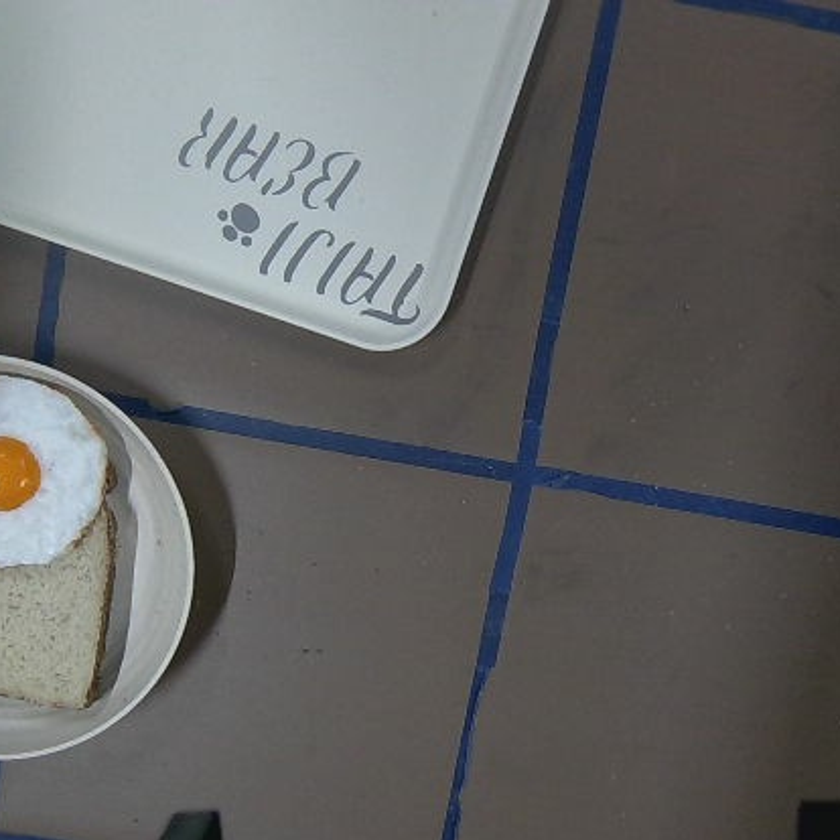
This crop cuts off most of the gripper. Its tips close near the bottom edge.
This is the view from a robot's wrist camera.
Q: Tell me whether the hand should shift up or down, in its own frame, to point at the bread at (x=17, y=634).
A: down
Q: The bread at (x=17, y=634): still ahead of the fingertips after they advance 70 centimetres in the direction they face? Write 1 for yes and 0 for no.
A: 0
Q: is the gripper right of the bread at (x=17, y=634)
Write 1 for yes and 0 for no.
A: 1
